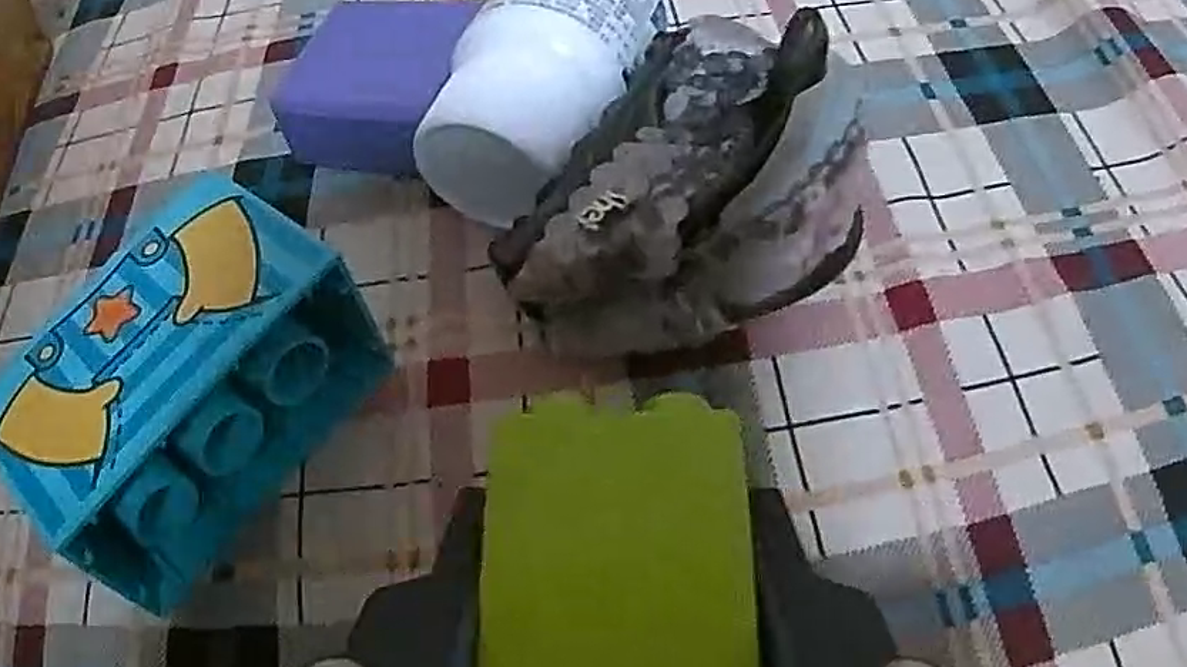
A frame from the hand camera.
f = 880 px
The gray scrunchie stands 3.9 centimeters high.
